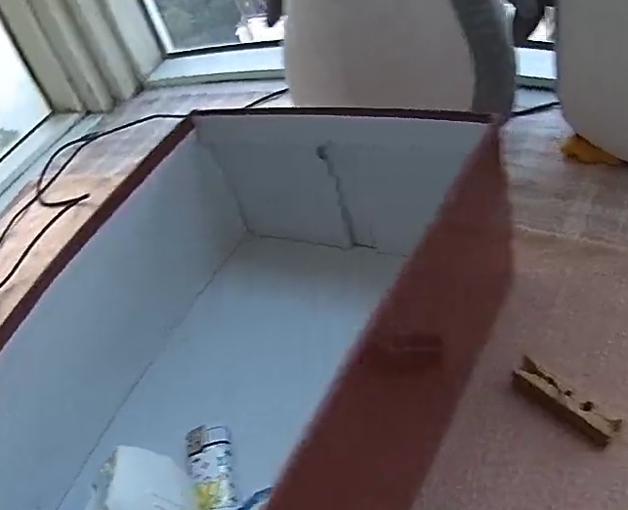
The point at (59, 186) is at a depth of 0.604 m.
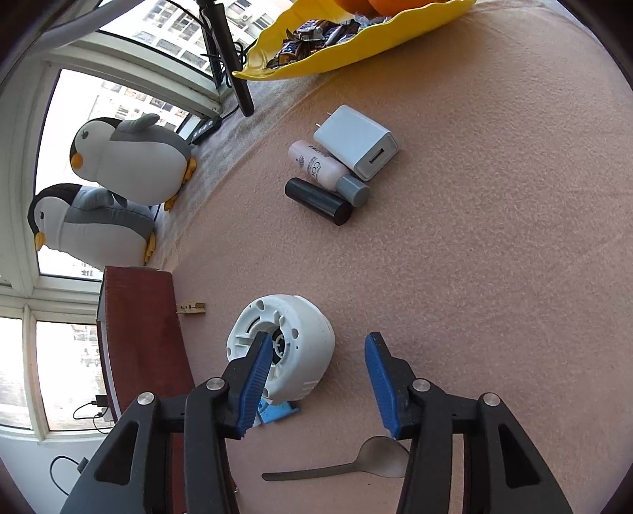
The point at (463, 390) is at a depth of 0.104 m.
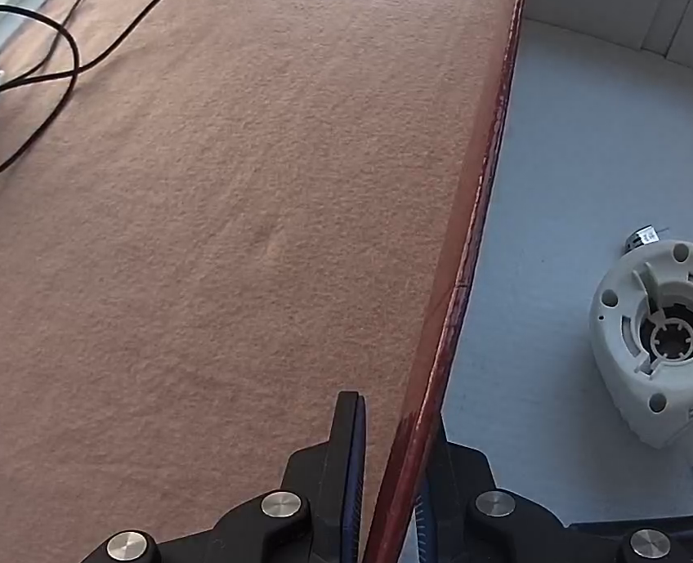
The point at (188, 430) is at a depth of 0.171 m.
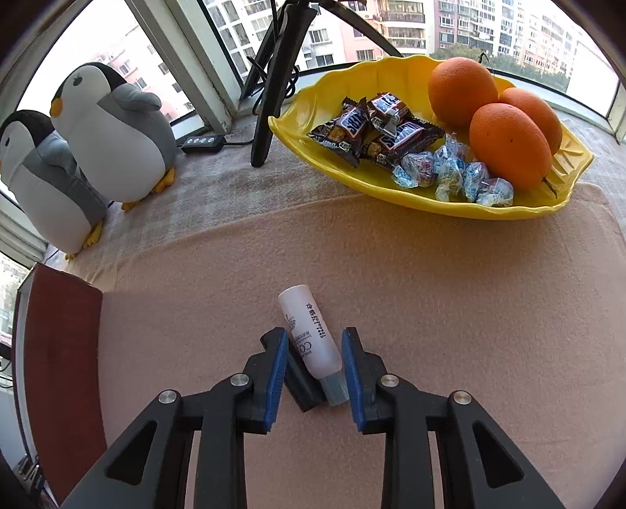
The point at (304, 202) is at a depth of 0.185 m.
